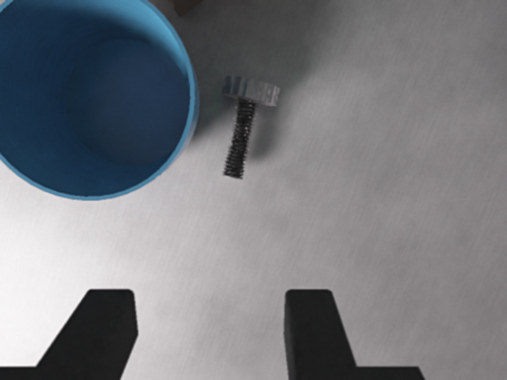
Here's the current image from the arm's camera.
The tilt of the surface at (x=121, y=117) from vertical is 90°.
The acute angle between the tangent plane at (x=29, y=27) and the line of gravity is 2°.
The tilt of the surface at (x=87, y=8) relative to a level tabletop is 86°.
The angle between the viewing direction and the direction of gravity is 9°.
